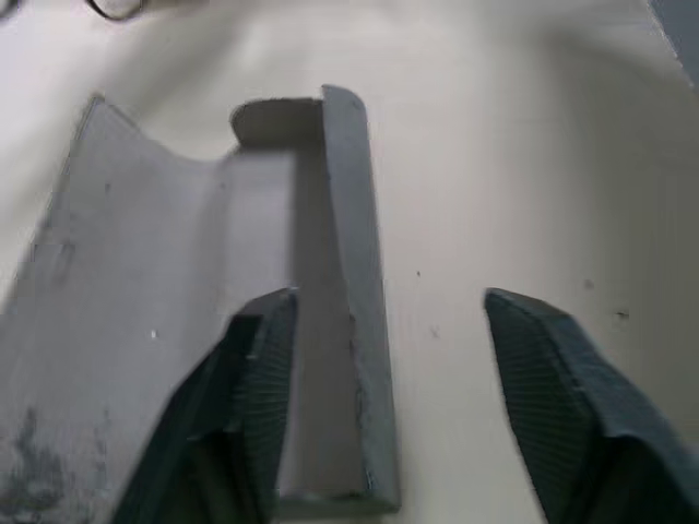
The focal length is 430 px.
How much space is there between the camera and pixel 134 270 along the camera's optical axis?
167mm

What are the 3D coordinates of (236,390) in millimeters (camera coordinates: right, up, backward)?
(-18, -19, -66)

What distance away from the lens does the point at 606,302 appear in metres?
0.142

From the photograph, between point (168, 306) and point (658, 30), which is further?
point (658, 30)

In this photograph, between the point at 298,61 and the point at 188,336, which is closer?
the point at 188,336

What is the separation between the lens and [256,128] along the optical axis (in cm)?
19.2

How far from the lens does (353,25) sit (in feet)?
0.812

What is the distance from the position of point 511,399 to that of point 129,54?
0.293 metres

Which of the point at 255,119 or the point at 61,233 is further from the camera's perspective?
the point at 255,119

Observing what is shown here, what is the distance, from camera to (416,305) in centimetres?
15.1

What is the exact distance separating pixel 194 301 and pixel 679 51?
0.808 feet

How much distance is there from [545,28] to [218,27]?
19.1 cm

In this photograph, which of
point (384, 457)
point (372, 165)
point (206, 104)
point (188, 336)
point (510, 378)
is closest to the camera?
point (510, 378)

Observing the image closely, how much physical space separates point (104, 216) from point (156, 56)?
14.2 cm

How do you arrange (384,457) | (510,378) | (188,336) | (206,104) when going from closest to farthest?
(510,378) → (384,457) → (188,336) → (206,104)

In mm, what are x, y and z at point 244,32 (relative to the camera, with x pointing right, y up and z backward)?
(-65, 141, -260)

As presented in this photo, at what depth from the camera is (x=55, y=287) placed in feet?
0.472

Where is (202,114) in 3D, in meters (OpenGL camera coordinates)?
(-0.077, 0.078, -0.222)

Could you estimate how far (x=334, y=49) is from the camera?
237mm

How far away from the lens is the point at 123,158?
0.611 feet

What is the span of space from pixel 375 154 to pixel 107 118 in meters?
0.117

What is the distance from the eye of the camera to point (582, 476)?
0.062 meters

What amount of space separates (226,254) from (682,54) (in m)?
0.228
